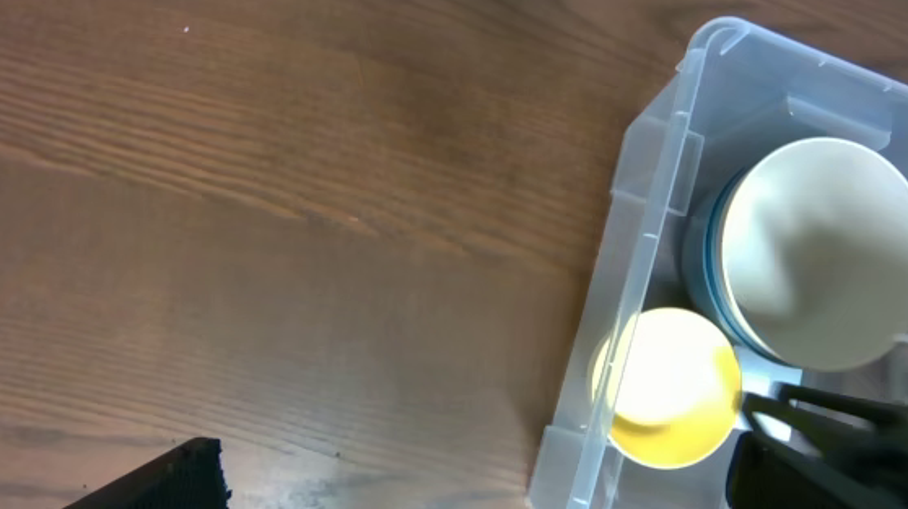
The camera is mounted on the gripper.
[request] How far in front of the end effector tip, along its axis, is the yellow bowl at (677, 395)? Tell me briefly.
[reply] 273 millimeters ahead.
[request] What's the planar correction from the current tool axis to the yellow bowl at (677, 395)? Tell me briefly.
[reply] It's 175 millimeters to the right and 206 millimeters down.
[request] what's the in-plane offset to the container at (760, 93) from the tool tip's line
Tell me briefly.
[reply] Shift 219 millimeters to the right and 23 millimeters up.
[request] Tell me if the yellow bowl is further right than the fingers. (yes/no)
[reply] Yes
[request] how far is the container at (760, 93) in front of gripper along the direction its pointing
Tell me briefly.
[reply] It's 336 millimeters.
